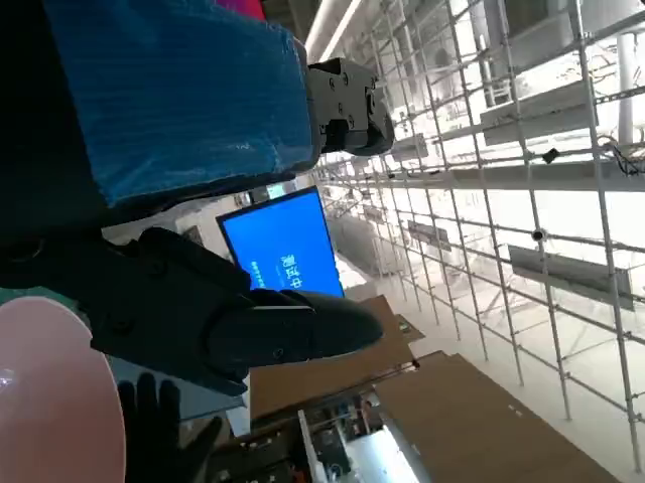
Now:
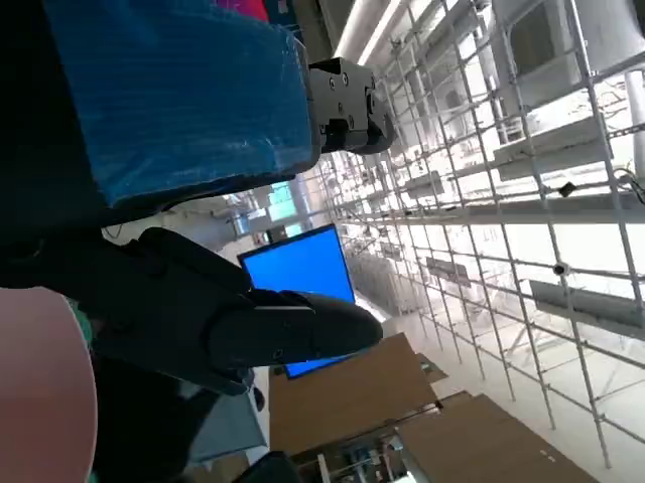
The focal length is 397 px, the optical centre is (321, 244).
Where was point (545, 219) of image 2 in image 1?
[527, 185]
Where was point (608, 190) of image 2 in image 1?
[590, 157]
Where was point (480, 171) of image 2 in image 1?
[465, 135]
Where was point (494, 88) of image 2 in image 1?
[484, 47]
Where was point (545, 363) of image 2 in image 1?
[518, 325]
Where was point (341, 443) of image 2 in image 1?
[321, 399]
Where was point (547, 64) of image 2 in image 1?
[540, 24]
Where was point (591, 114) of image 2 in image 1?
[579, 78]
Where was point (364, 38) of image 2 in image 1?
out of view
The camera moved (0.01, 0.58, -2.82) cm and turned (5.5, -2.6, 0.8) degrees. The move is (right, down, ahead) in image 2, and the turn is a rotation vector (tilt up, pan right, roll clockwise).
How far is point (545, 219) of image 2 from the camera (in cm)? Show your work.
Match in image 1: (527, 185)
Lens distortion: small
Corrected for the turn = (527, 185) rotated by (-5.5, 2.6, -0.8) degrees = (548, 220)
Disparity in x = 548 − 545 = 3 px, too small to triangulate
Depth ≈ 325.0 cm
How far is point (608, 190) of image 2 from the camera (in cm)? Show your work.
Match in image 1: (590, 157)
Lens distortion: small
Corrected for the turn = (590, 157) rotated by (-5.5, 2.6, -0.8) degrees = (611, 190)
Disparity in x = 611 − 608 = 3 px, too small to triangulate
Depth ≈ 264.9 cm
